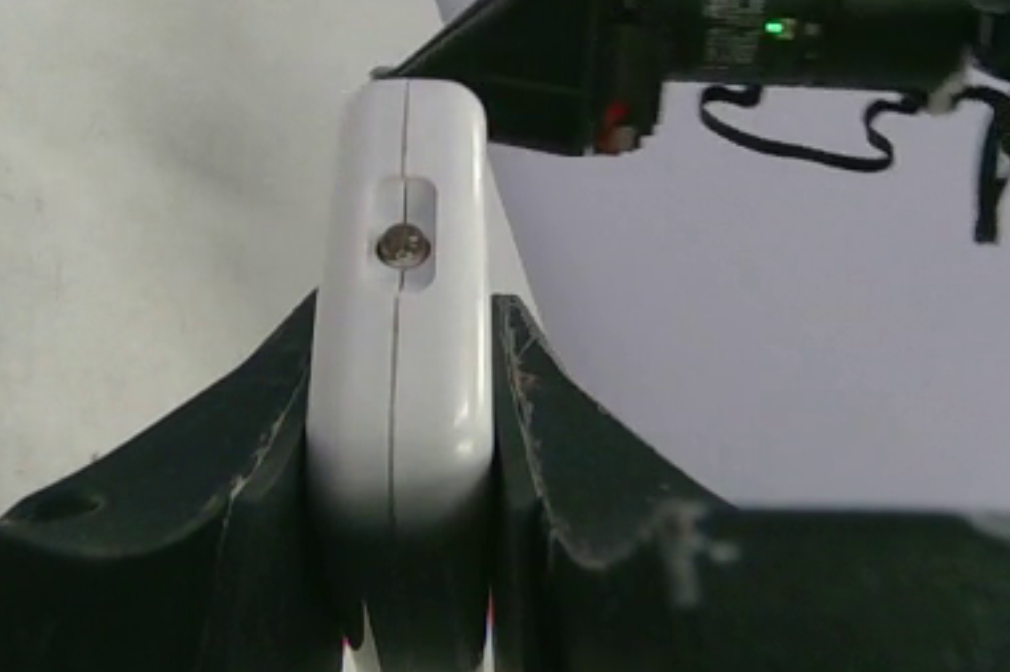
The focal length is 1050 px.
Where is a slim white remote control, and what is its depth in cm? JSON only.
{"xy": [402, 179], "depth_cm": 10.6}
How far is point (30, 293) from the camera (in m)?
0.346
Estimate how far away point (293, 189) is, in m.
0.556
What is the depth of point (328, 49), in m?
0.684
